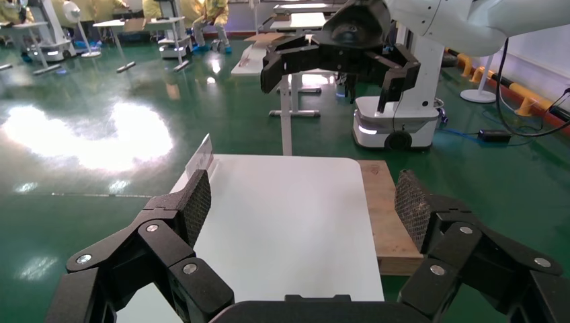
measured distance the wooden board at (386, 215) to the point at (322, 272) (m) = 0.91
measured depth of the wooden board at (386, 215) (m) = 1.45
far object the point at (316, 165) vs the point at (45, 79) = point at (45, 79)
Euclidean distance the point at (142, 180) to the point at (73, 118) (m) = 1.55
